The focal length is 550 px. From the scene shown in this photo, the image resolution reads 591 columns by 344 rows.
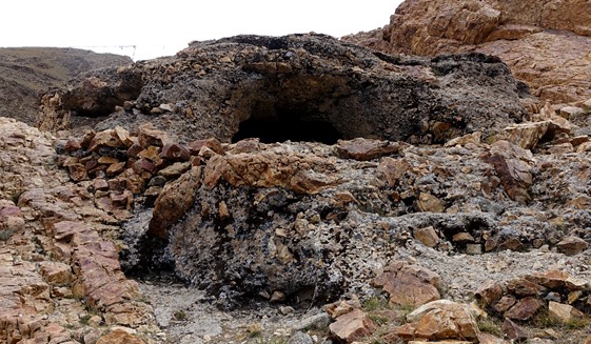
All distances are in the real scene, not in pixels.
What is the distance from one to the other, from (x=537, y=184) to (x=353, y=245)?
2.80m

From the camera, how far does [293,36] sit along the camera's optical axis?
12.9m

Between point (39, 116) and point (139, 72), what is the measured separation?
12.7 feet

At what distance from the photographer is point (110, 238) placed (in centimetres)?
746

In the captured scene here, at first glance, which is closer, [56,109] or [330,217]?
[330,217]

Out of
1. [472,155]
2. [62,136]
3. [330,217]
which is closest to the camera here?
[330,217]

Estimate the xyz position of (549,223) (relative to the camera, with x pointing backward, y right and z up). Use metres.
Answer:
(-6.25, 2.85, -0.58)

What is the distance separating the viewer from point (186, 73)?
11655 millimetres

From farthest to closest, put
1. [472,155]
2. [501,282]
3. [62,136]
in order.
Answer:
[62,136] → [472,155] → [501,282]

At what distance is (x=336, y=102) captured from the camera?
41.3 feet

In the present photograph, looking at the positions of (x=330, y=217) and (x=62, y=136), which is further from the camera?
(x=62, y=136)

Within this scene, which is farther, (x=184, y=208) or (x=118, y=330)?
(x=184, y=208)

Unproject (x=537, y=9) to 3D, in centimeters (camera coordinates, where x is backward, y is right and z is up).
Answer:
(-1744, 758, 508)

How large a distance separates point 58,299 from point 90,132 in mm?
4274

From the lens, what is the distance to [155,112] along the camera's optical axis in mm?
10887

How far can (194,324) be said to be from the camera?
5.72 meters

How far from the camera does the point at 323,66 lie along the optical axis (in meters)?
12.0

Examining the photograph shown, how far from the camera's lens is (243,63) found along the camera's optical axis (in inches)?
471

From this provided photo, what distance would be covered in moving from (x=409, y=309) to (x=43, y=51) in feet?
168

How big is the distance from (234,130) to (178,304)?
237 inches

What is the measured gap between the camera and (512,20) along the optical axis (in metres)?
17.6

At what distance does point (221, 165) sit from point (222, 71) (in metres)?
5.08

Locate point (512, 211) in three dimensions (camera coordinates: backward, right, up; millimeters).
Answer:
(-6649, 2594, -479)
